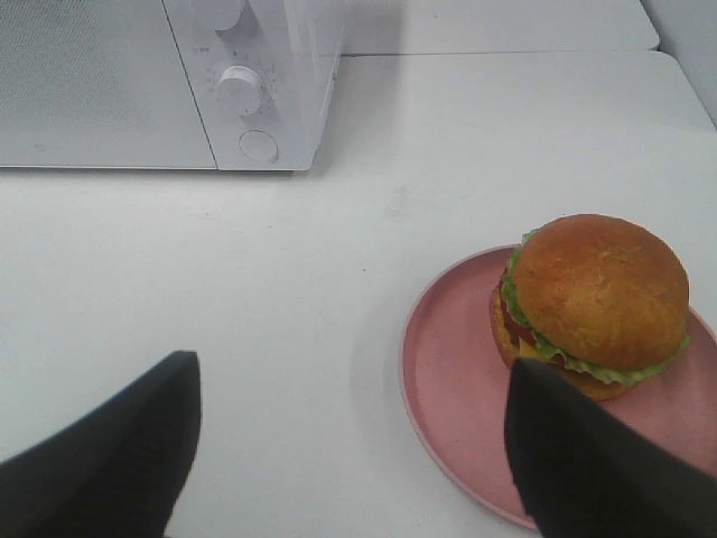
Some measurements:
<question>Is the pink plate at (x=449, y=382) in excess of 53cm from the lens?</question>
<answer>no</answer>
<question>is point (x=576, y=229) further away than 20cm from cam</question>
<answer>yes</answer>
<question>From the camera, how far is point (x=313, y=339), in cm?</question>
<answer>41.8</answer>
